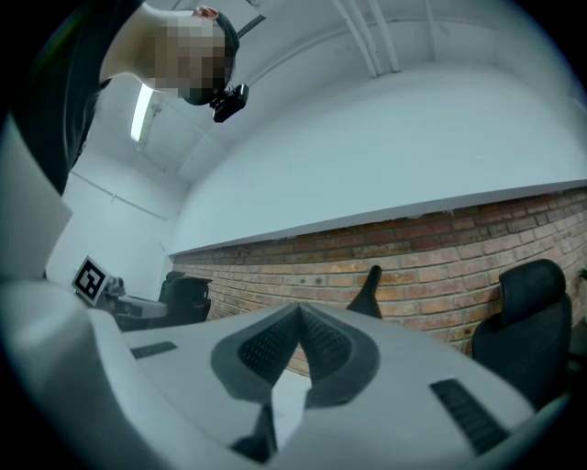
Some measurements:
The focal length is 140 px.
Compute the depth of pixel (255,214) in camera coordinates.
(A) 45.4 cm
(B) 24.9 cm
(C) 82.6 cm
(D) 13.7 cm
(C)
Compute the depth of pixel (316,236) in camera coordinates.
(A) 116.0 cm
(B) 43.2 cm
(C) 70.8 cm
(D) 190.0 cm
(C)
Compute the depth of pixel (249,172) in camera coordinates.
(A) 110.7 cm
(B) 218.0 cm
(A)
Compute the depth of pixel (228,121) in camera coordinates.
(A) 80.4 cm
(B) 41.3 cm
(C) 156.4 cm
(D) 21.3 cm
(C)
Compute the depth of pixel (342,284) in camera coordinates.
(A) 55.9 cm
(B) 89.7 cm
(A)
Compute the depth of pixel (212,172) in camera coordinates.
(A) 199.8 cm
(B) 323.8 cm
(A)
